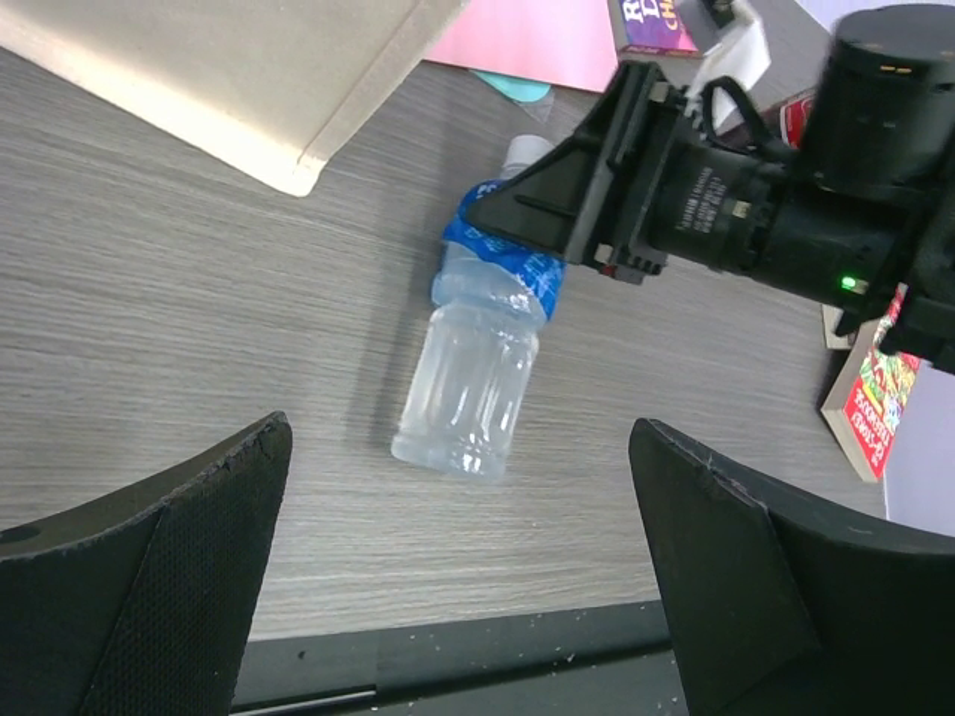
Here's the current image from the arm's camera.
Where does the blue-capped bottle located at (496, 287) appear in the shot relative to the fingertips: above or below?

above

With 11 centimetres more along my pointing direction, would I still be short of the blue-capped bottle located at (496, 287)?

yes

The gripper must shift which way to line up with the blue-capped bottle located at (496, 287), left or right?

right

